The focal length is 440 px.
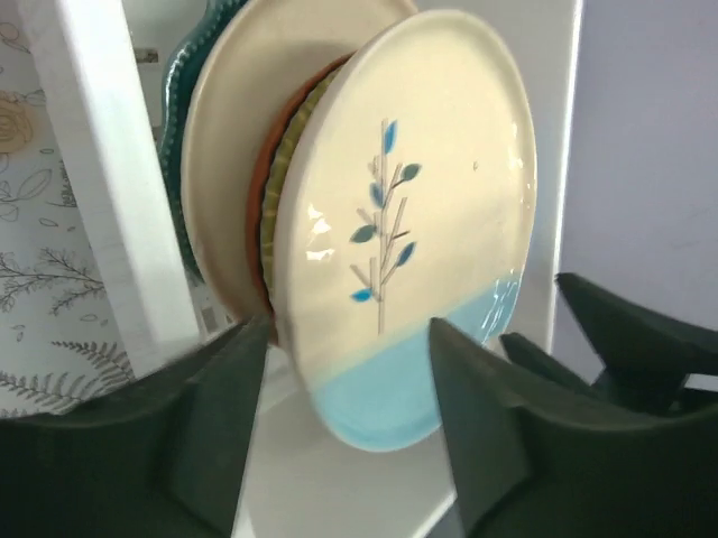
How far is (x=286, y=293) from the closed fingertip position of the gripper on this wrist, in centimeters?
2.7

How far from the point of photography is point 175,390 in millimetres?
83

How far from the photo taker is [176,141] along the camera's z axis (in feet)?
0.635

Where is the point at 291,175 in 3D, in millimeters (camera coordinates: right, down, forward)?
(-21, -35, 157)

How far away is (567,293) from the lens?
28.9 centimetres

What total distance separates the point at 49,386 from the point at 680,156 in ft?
2.511

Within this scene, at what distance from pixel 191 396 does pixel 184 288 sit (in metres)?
0.043

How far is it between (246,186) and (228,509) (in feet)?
0.470

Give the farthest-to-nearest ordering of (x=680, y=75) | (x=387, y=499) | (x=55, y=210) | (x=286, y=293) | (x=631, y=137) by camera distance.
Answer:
1. (x=631, y=137)
2. (x=680, y=75)
3. (x=387, y=499)
4. (x=55, y=210)
5. (x=286, y=293)

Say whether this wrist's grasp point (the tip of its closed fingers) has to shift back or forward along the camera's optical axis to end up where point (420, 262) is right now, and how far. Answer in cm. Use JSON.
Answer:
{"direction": "forward", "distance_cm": 6.5}

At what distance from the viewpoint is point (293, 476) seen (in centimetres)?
28.5

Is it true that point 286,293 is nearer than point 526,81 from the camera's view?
Yes

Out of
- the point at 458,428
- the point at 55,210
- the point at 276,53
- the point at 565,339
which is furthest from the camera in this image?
the point at 565,339

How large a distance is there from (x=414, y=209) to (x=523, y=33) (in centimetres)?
15.5

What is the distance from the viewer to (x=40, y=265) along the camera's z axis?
0.234 metres

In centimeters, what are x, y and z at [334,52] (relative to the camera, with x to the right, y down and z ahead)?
(-0.8, -11.1, 22.0)

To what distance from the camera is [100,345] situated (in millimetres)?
265

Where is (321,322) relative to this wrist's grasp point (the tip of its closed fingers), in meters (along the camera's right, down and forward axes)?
(-0.010, 0.002, 0.026)

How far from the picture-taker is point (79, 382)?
0.260 m

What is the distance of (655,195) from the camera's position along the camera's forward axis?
0.643 meters

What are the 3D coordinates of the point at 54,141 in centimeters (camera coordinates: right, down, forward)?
(-15.4, -6.9, 22.7)

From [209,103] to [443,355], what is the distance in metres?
0.141

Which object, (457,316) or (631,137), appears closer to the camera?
(457,316)

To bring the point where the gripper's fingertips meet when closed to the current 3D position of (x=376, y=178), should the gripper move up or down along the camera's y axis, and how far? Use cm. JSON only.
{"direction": "up", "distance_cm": 5.6}

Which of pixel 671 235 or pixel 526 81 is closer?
pixel 526 81

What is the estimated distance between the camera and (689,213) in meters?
0.622
